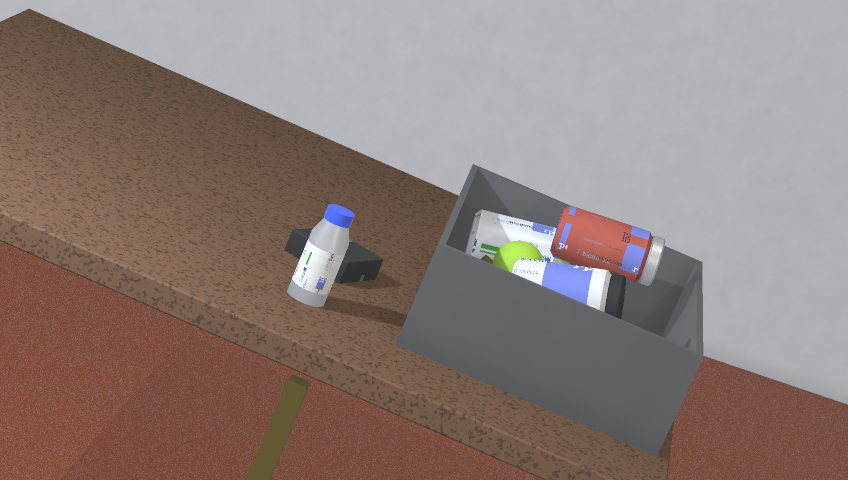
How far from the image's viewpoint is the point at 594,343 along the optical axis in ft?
8.19

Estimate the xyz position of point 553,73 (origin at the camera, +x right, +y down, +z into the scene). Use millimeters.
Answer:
(336, -432, 6209)

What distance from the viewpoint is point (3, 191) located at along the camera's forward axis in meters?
2.48

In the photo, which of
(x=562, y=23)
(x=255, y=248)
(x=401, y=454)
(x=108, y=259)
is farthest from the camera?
(x=562, y=23)

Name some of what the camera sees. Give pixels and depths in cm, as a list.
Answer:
- bottle (322,257): 251.3 cm

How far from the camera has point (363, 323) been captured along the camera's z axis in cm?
254.4

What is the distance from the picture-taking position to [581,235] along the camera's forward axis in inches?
107.57

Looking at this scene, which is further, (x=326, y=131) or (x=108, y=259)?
(x=326, y=131)

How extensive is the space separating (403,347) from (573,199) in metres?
3.85

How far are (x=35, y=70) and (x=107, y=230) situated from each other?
52.4 cm

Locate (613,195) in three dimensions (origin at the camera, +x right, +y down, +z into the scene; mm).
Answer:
(503, -118, 6350)

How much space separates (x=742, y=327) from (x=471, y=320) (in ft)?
13.52

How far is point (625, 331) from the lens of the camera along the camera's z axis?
2.49 metres

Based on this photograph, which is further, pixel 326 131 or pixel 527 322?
pixel 326 131

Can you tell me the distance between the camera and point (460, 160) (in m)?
6.25

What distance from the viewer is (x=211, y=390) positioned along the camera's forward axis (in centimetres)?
486.1

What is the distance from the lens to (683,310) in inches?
109.47

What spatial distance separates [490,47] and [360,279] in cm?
353.5
